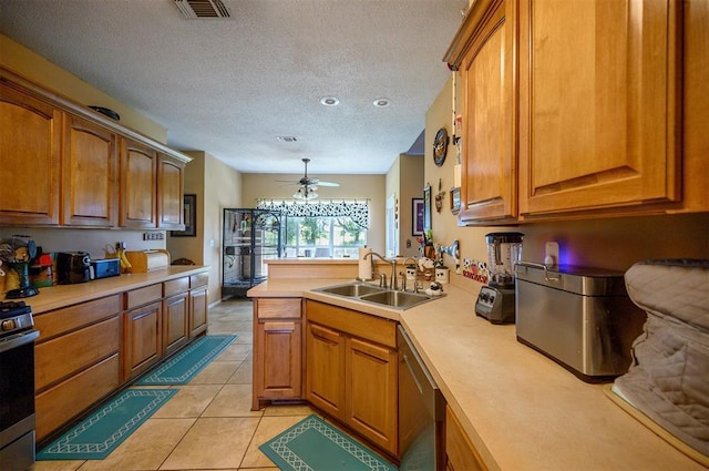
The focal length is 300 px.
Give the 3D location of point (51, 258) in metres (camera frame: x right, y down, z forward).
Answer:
(-2.25, 0.17, 2.22)

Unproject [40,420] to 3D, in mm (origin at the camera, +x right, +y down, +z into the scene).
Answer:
(-1751, 1031, 1671)

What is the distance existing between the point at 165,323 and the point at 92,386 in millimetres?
834

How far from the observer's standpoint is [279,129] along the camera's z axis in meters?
3.77

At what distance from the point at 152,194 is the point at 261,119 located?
4.68 ft

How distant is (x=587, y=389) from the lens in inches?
30.8

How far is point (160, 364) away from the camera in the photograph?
9.29 ft

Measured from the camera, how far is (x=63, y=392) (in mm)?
1807

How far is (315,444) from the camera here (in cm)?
178

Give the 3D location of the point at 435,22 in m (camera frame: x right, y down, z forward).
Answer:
(0.50, -1.32, 1.86)

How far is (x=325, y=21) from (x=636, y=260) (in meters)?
1.98

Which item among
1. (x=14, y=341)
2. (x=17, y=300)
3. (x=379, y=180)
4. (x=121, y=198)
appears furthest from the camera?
(x=379, y=180)

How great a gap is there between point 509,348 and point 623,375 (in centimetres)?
32

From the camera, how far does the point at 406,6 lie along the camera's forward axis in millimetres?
1722

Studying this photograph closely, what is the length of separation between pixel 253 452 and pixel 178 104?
3.18 m

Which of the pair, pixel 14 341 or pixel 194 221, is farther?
pixel 194 221

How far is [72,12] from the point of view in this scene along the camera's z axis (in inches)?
71.2

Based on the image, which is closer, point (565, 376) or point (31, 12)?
point (565, 376)

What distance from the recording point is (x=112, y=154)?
2.61 meters

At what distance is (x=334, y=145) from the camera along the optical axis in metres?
4.51

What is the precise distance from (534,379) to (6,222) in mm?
2799

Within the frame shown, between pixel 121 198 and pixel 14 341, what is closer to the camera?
pixel 14 341

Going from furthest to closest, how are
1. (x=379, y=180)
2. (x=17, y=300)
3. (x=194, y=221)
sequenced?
1. (x=379, y=180)
2. (x=194, y=221)
3. (x=17, y=300)
